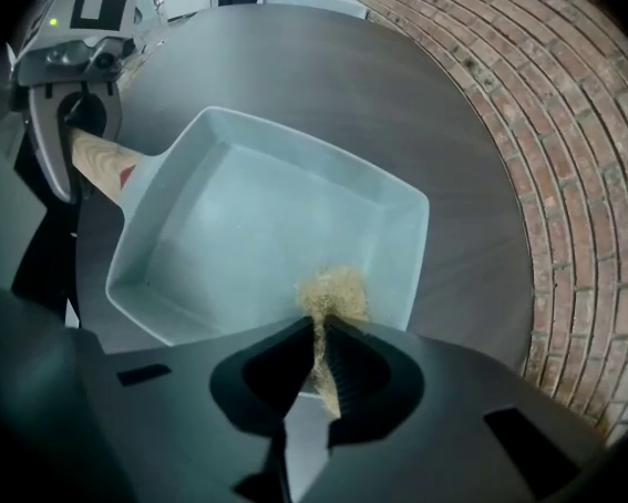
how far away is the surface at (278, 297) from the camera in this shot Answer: 4.8 in
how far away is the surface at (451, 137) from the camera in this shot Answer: 7.8 in
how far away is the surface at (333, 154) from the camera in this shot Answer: 4.1 in
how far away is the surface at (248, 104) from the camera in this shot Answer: 5.3 in
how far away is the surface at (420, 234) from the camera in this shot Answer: 4.3 in
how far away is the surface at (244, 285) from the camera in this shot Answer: 4.6 in
